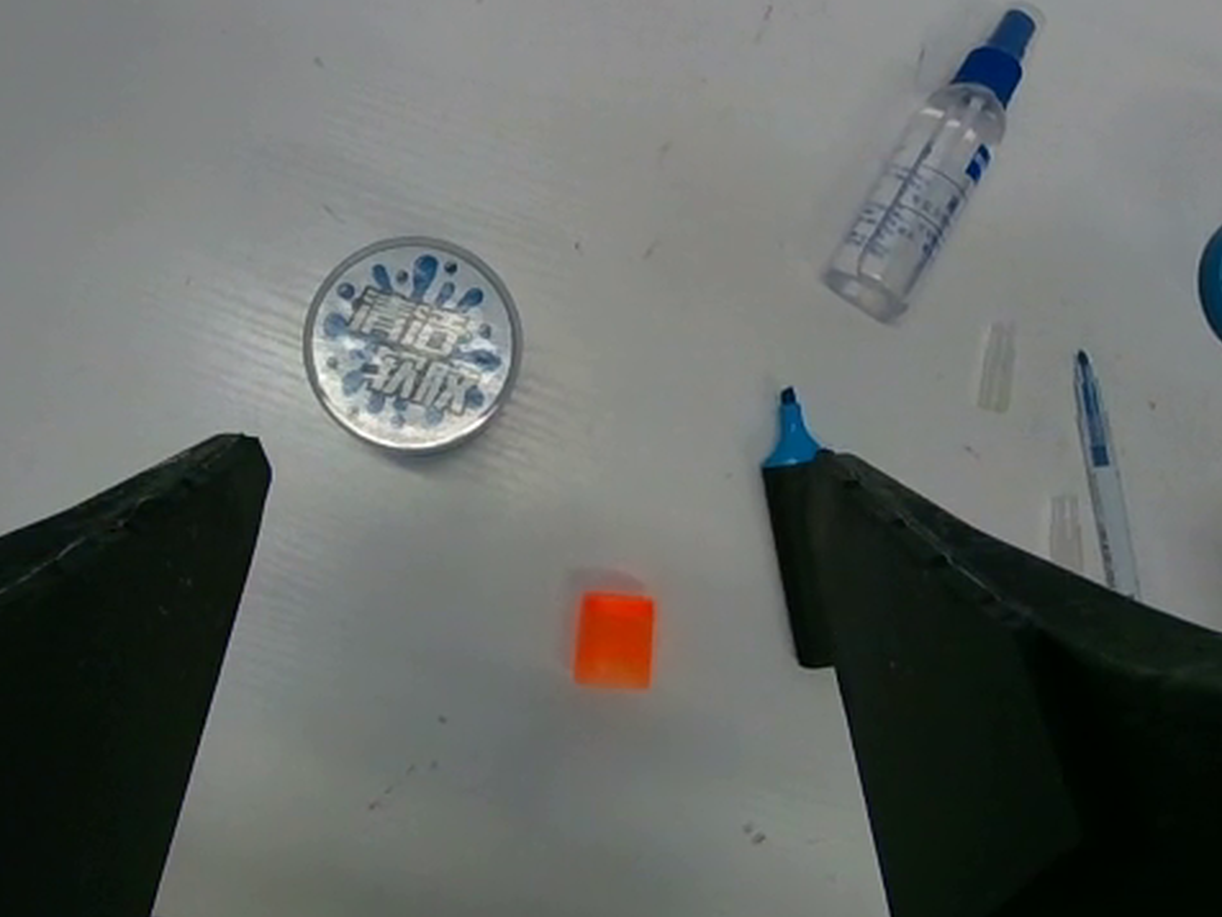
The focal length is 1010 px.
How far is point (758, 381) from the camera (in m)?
0.374
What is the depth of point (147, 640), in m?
0.113
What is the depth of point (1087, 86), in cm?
40.3
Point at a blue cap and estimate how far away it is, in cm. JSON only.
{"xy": [994, 62], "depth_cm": 37.6}
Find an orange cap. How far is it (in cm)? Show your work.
Pixel: (617, 620)
Edges: (614, 594), (614, 687)
Size in the image = 687 - 594 = 93 px
True size ~ 3.2 cm
Distance from the camera = focal length * true size / size in the image = 1010 * 3.2 / 93 = 34.8 cm
